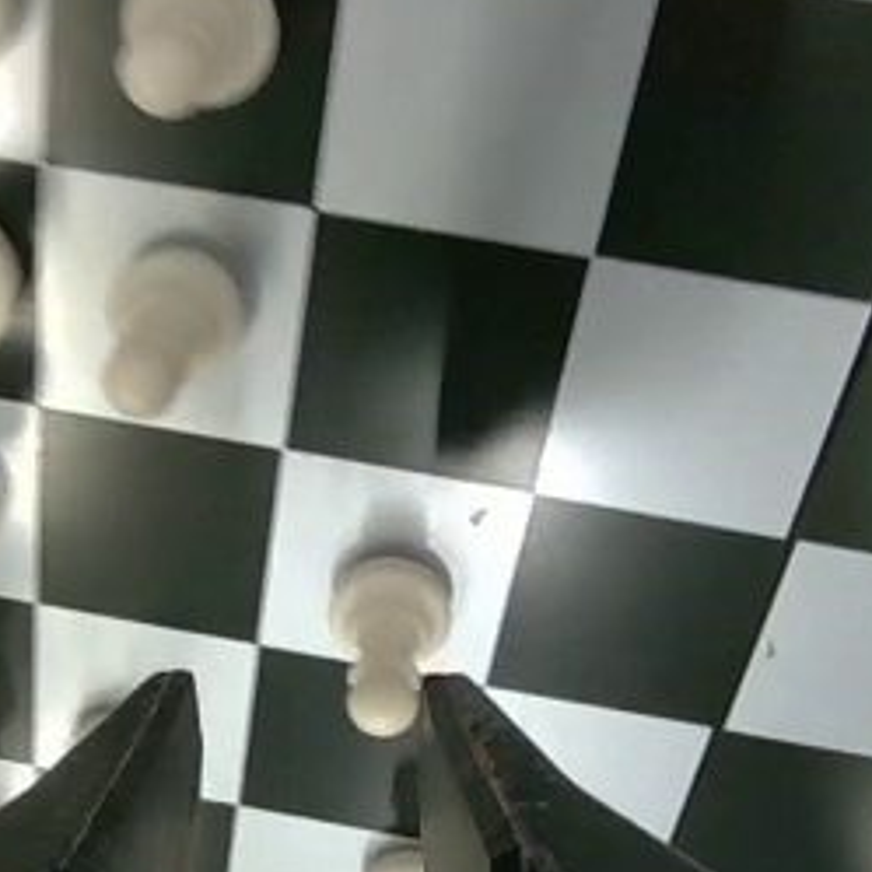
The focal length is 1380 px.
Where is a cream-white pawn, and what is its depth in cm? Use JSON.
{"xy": [390, 600], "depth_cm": 17.8}
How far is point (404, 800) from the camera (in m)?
0.203
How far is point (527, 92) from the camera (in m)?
0.145
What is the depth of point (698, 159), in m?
0.146
